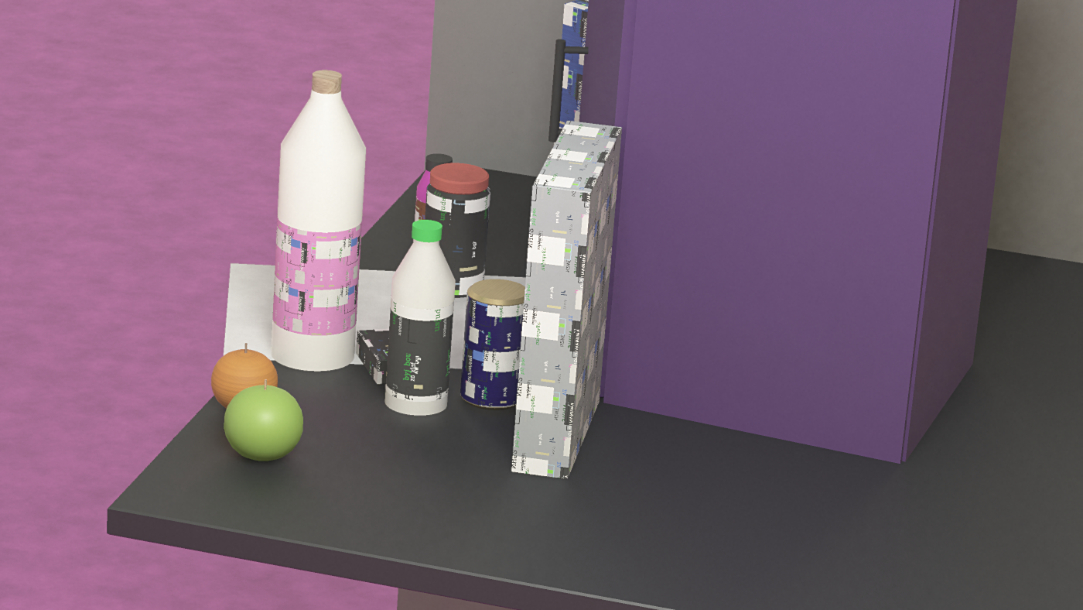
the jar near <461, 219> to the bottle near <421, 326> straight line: 0.33 m
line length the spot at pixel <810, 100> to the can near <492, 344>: 0.42 m
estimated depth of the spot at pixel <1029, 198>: 4.31 m
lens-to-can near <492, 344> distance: 3.76 m
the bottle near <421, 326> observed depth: 3.73 m
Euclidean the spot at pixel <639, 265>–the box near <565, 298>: 0.21 m
